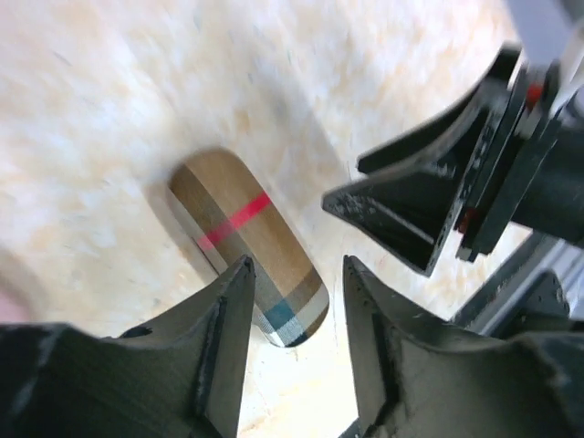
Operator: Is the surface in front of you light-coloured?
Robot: yes
Operator: So how far away from us is the spot at <45, 209> in this picture? Measure in cm.
Robot: approximately 21.9 cm
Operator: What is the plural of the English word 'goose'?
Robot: geese
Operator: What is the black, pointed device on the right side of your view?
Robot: another robot gripper
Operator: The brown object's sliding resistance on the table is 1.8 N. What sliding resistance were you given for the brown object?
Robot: 1.8 N
Operator: What's the depth to the case seen at <242, 228>? Measure in cm.
Robot: approximately 23.3 cm
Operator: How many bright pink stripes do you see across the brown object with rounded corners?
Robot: one
